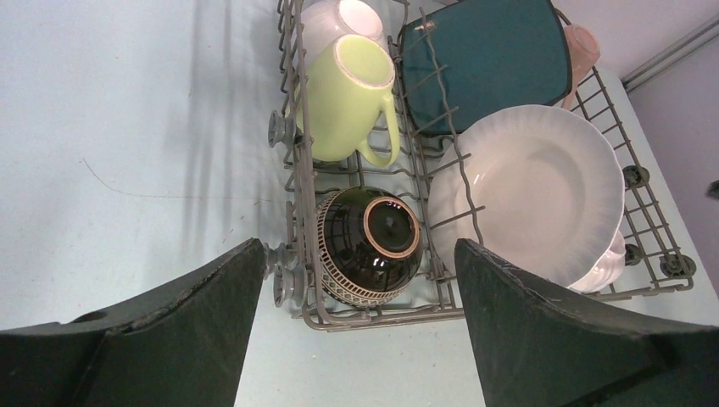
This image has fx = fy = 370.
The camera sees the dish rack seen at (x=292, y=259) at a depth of 24.4cm.
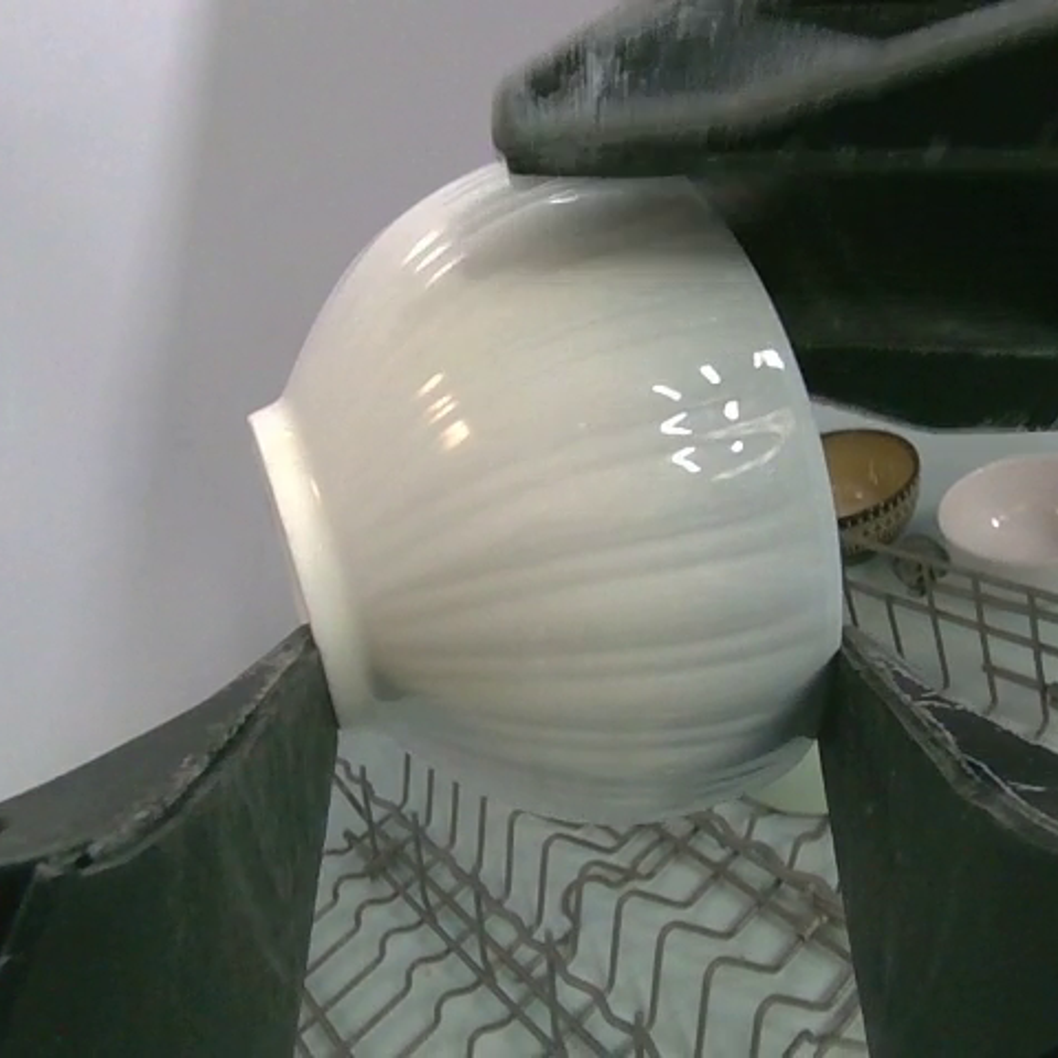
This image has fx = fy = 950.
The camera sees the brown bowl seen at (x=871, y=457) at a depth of 66.7cm.
